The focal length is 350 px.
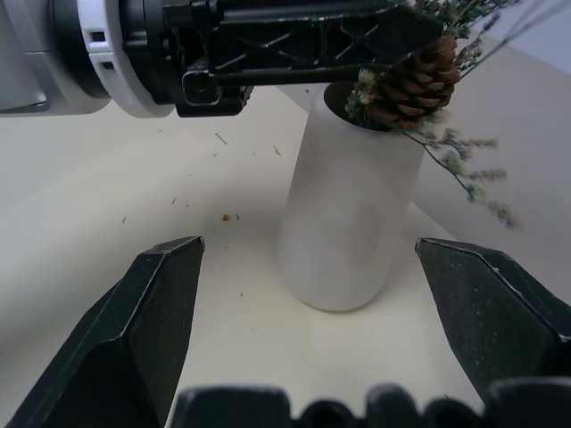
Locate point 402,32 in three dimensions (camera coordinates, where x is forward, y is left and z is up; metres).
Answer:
(0.099, -0.035, 0.052)

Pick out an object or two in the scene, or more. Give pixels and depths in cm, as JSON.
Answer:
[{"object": "plain tapered vase", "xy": [350, 224], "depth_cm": 19.9}]

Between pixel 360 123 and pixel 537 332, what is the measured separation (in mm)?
124

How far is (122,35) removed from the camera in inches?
4.78

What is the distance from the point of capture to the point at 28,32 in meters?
0.12

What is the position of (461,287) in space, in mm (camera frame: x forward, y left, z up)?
(82, -43, -17)

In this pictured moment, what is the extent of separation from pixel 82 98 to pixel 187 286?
0.11 meters

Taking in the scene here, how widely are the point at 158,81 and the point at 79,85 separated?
0.118ft

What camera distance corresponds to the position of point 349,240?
207 millimetres

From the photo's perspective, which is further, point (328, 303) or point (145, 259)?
point (328, 303)

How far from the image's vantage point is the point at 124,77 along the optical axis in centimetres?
12.7

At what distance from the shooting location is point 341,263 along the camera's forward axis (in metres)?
0.22

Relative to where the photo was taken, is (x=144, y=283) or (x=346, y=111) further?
(x=346, y=111)

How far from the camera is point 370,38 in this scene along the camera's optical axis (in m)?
0.10

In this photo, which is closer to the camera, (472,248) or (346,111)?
(472,248)

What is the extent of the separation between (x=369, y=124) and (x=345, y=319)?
0.488 ft

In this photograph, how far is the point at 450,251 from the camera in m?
0.09

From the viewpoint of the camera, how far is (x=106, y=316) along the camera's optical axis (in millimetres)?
61
